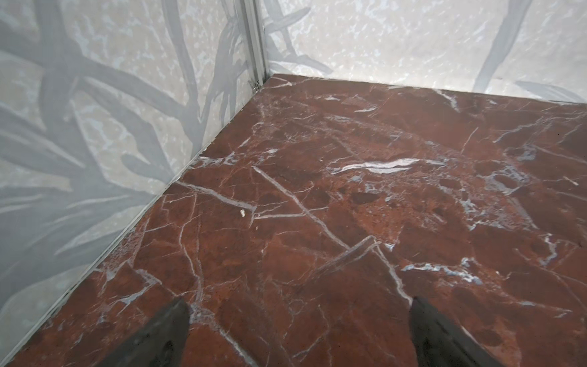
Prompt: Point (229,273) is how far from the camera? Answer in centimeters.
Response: Depth: 19 cm.

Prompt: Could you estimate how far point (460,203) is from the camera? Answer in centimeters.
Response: 21 cm, roughly.

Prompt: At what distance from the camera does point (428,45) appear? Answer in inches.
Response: The depth is 14 in.

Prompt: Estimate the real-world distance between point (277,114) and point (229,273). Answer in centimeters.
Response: Roughly 23 cm in a straight line.

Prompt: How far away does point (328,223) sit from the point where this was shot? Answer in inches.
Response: Looks like 8 in.

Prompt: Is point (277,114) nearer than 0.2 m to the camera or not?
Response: no

